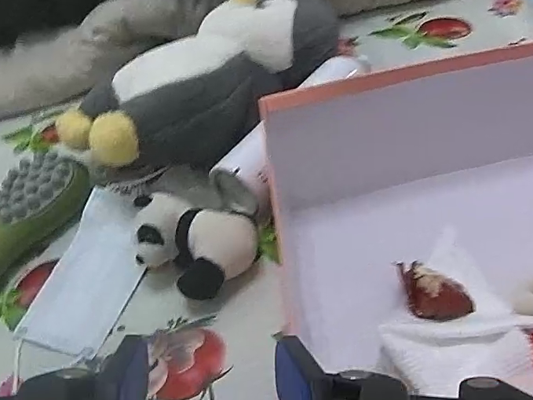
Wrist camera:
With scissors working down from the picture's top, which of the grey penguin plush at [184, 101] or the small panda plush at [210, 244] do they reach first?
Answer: The grey penguin plush.
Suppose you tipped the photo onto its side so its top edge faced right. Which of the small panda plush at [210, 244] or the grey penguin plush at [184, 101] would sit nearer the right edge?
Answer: The grey penguin plush.
